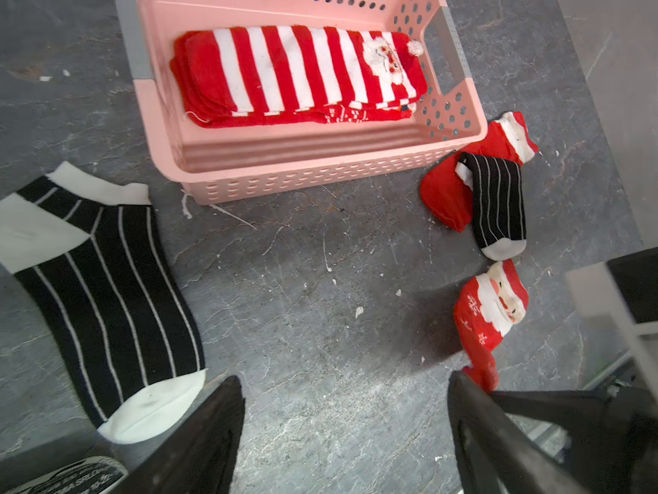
Which lies at the greater depth: the point at (490, 204) or the black striped sock near (100, 290)?
1) the black striped sock near (100, 290)
2) the point at (490, 204)
2) the point at (490, 204)

Which lies at the greater depth: the point at (470, 28) or the red sock near (443, 197)?
1) the point at (470, 28)
2) the red sock near (443, 197)
1) the point at (470, 28)

Which lies at the greater depth: the point at (329, 52) or the point at (568, 266)?
1) the point at (568, 266)
2) the point at (329, 52)
1) the point at (568, 266)

Depth of the point at (24, 60) from the viewer?
1) 423 mm
2) 227 mm
3) 122 mm
2) 227 mm

What's the range from the camera to the point at (93, 284)?
1) 68 mm
2) 215 mm
3) 385 mm
4) 121 mm
2) 215 mm

Depth to the point at (72, 168), please.
1) 103 mm
2) 221 mm
3) 48 mm
2) 221 mm

Give me the direct distance from the point at (24, 60) to the red sock near (443, 197).
1) 722 mm
2) 405 mm
2) 405 mm

